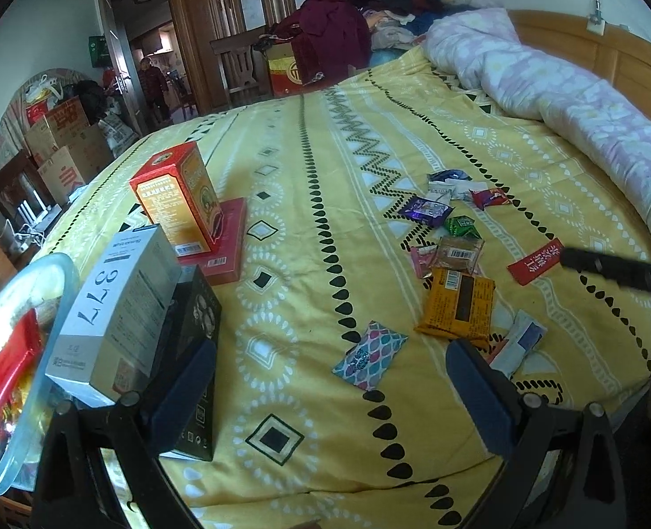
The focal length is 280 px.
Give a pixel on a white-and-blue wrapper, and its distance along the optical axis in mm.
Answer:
[517,346], 198 mm

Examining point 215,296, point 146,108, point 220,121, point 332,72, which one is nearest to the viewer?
point 215,296

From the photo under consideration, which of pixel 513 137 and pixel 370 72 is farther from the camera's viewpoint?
pixel 370 72

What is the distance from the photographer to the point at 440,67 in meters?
0.81

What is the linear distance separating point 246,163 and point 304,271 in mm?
360

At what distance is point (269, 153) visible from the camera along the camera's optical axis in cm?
58.6

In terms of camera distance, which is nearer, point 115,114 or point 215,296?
point 215,296

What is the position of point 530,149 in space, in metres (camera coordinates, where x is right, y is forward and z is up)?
(0.454, 0.441, 0.257)

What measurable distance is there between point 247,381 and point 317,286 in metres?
0.13

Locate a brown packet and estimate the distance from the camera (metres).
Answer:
[459,251], 0.280 metres

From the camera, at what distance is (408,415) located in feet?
0.62

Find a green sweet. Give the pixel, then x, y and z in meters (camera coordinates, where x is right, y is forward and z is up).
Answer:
(463, 226), at (0.177, 0.317, 0.049)

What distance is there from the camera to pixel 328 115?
2.453ft

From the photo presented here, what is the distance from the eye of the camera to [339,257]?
0.34 metres

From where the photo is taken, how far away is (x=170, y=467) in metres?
0.17

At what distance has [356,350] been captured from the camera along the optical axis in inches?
9.68

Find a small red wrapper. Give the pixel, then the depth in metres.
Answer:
[490,198], 0.363 metres

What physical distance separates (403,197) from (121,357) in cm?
42.3

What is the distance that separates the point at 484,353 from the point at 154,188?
39.6 cm

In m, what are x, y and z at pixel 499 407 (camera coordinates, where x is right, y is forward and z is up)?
(0.051, 0.060, -0.041)

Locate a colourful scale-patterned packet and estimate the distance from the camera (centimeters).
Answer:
(370, 355), 23.9 centimeters

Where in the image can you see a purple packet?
(425, 209)

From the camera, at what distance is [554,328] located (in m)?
0.21
